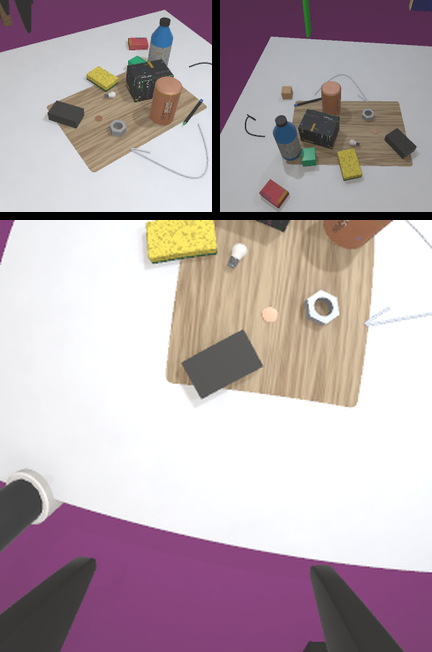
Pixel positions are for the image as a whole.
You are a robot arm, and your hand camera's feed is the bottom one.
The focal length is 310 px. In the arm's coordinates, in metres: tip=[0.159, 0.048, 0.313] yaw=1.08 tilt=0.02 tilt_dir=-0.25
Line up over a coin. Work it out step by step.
Coin: pixel (270, 314)
Spot straight below the gripper: (222, 418)
Gap right in the image ≈ 0.059 m
Gap up in the image ≈ 0.135 m
Image right, in the arm's axes = (cos(yaw), sin(yaw)) = (cos(1.08), sin(1.08)) = (0.471, 0.882)
Image up, in the arm's axes = (-sin(yaw), cos(yaw)) = (-0.882, 0.471)
Move = gap right × image right + gap up × image up = 0.059 × (0.471, 0.882) + 0.135 × (-0.882, 0.471) = (-0.091, 0.116) m
Target = tip + move = (0.159, 0.048) + (-0.091, 0.116) = (0.068, 0.164) m
Length of the move = √((-0.091)² + 0.116²) = 0.147 m
Lined up before the move (within 0.02 m)? 0.147 ≥ 0.02, so no
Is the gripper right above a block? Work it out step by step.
Block: pixel (222, 364)
Spot straight below the gripper: (222, 418)
Gap right in the image ≈ 0.000 m
Gap up in the image ≈ 0.069 m
Image right, in the arm's axes = (cos(yaw), sin(yaw)) = (cos(1.08), sin(1.08)) = (0.471, 0.882)
Image up, in the arm's axes = (-sin(yaw), cos(yaw)) = (-0.882, 0.471)
Move = gap right × image right + gap up × image up = 0.000 × (0.471, 0.882) + 0.069 × (-0.882, 0.471) = (-0.061, 0.032) m
Target = tip + move = (0.159, 0.048) + (-0.061, 0.032) = (0.098, 0.080) m
Length of the move = √((-0.061)² + 0.032²) = 0.069 m
Lined up (within 0.02 m)? 0.069 ≥ 0.02, so no
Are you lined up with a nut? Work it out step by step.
Nut: pixel (326, 302)
Spot straight below the gripper: (222, 418)
Gap right in the image ≈ 0.131 m
Gap up in the image ≈ 0.157 m
Image right, in the arm's axes = (cos(yaw), sin(yaw)) = (cos(1.08), sin(1.08)) = (0.471, 0.882)
Image up, in the arm's axes = (-sin(yaw), cos(yaw)) = (-0.882, 0.471)
Move = gap right × image right + gap up × image up = 0.131 × (0.471, 0.882) + 0.157 × (-0.882, 0.471) = (-0.077, 0.189) m
Target = tip + move = (0.159, 0.048) + (-0.077, 0.189) = (0.082, 0.237) m
Length of the move = √((-0.077)² + 0.189²) = 0.204 m
Lined up (within 0.02 m)? 0.204 ≥ 0.02, so no
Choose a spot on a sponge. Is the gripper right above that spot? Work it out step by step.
Sponge: pixel (182, 237)
Spot straight below the gripper: (222, 418)
Gap right in the image ≈ -0.051 m
Gap up in the image ≈ 0.233 m
Image right, in the arm's axes = (cos(yaw), sin(yaw)) = (cos(1.08), sin(1.08)) = (0.471, 0.882)
Image up, in the arm's axes = (-sin(yaw), cos(yaw)) = (-0.882, 0.471)
Move = gap right × image right + gap up × image up = -0.051 × (0.471, 0.882) + 0.233 × (-0.882, 0.471) = (-0.230, 0.065) m
Target = tip + move = (0.159, 0.048) + (-0.230, 0.065) = (-0.071, 0.113) m
Length of the move = √((-0.230)² + 0.065²) = 0.239 m
Lined up (within 0.02 m)? 0.239 ≥ 0.02, so no
